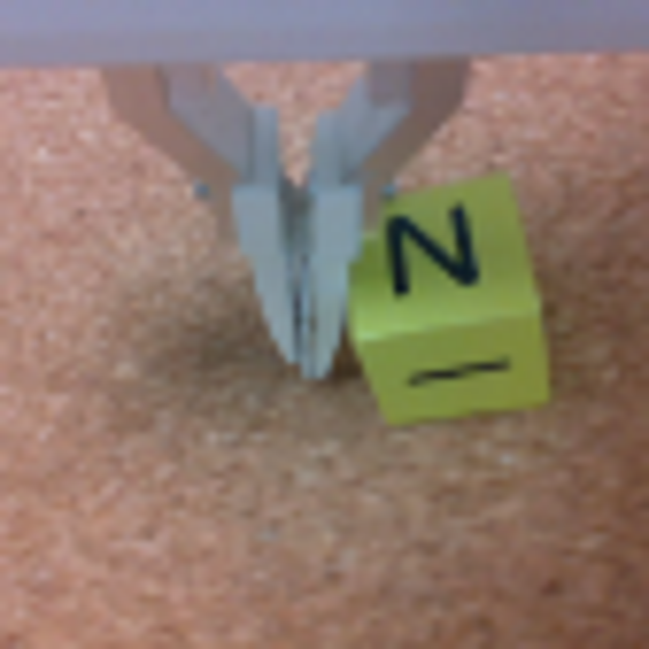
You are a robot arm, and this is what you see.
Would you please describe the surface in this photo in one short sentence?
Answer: The surface is brown and speckled, and looks like cork.
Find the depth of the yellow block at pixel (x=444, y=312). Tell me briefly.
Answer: Somewhere near 0.159 m.
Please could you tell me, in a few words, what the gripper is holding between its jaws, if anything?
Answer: Nothing; its jaws are closed together.
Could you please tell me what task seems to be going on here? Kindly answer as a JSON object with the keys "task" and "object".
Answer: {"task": "moving or positioning a block with the gripper", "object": "yellow-green cube marked with a black N"}
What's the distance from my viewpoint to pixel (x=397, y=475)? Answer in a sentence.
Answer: That's 0.169 m.
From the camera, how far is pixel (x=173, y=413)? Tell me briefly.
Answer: Estimated at 0.192 m.
